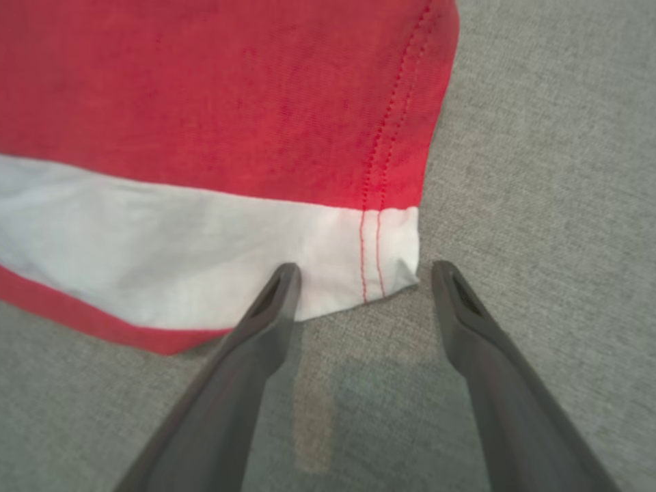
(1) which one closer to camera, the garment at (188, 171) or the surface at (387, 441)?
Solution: the surface at (387, 441)
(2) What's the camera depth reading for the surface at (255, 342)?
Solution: 7.8 centimeters
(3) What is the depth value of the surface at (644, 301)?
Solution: 9.1 centimeters
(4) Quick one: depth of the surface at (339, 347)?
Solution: 10.2 centimeters
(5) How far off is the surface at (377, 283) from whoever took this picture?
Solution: 10.1 centimeters
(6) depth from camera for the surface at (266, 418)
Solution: 10.0 centimeters
